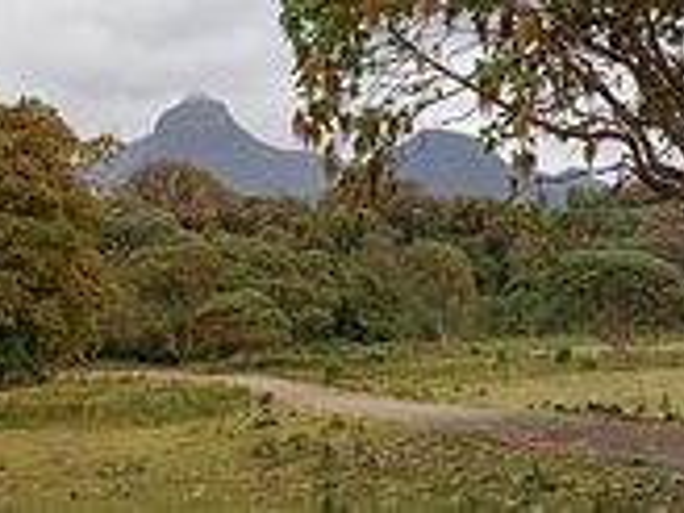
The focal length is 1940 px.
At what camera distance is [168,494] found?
21.7 m

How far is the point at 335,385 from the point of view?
61.3 metres

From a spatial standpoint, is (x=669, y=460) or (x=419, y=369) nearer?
(x=669, y=460)

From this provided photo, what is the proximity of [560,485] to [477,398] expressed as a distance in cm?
2763

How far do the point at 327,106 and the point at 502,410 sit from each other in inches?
620

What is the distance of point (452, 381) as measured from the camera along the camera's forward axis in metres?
61.9

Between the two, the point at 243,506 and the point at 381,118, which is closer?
the point at 243,506

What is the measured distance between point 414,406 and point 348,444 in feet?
45.4

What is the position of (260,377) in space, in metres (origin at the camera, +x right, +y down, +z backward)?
(-2.99, 4.49, -72.41)

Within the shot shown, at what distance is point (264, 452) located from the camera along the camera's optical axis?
2740 centimetres

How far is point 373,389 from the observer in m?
55.4

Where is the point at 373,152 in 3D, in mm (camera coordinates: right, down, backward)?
(412, -1352, -25209)

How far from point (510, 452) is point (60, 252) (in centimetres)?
1974

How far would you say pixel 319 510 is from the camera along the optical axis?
18.4 m

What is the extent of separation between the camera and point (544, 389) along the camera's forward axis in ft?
175

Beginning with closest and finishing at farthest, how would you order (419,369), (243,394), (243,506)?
(243,506) < (243,394) < (419,369)

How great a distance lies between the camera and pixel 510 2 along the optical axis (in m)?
23.6

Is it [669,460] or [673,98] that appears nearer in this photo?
[669,460]

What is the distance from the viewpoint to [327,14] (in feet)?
75.9

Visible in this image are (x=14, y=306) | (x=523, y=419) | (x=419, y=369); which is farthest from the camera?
(x=419, y=369)

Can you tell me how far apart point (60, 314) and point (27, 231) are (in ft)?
6.78

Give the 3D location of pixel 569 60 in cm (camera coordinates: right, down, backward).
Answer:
(314, -271, -2665)

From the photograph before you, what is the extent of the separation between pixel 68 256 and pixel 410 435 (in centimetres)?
1545
